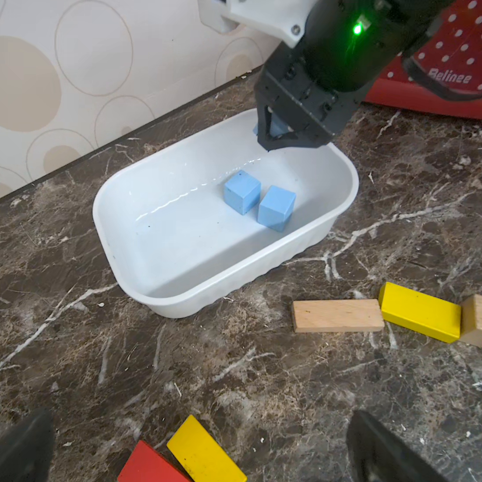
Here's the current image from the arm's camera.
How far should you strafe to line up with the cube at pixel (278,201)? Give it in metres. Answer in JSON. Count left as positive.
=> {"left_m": -0.082}
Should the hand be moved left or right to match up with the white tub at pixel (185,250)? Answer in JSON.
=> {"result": "left"}
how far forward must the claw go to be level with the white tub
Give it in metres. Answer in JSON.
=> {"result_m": 0.238}
